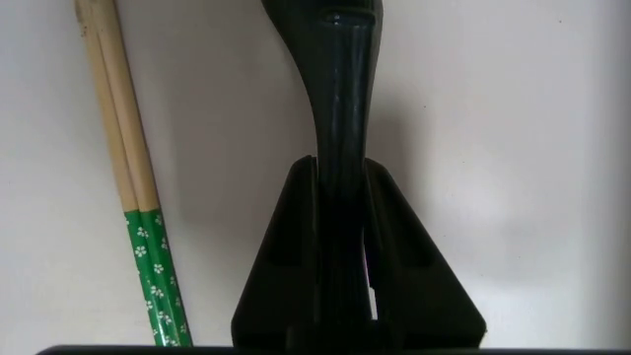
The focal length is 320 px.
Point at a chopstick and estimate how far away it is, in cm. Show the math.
Location: (97, 18)
Edges: (115, 177), (151, 168)
Span in pixels = √((151 − 115)² + (177 − 168)²) = 37 px
True span ≈ 1.6 cm
Depth = focal length × true span / span in pixels = 320 × 1.6 / 37 = 13.8 cm
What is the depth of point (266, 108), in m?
0.144
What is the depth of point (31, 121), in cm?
14.4
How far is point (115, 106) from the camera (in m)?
0.140
